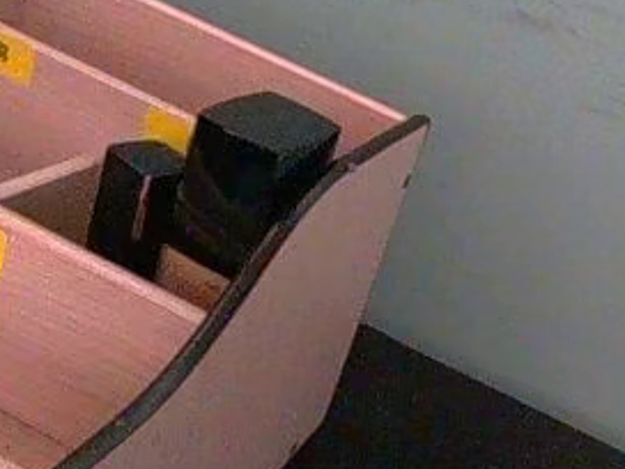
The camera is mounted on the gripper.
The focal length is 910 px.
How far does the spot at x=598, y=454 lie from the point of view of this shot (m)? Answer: The range from the camera to the spot at x=598, y=454 is 0.406 meters.
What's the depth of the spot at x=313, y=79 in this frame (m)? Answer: The spot at x=313, y=79 lies at roughly 0.323 meters from the camera.
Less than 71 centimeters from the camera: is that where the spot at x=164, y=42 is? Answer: yes
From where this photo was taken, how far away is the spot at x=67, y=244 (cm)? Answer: The camera sees the spot at x=67, y=244 at a depth of 24.7 centimeters.
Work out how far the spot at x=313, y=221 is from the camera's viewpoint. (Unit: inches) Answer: The camera sees the spot at x=313, y=221 at a depth of 9.8 inches.
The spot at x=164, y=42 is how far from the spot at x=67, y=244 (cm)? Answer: The spot at x=67, y=244 and the spot at x=164, y=42 sit about 12.4 centimeters from each other.
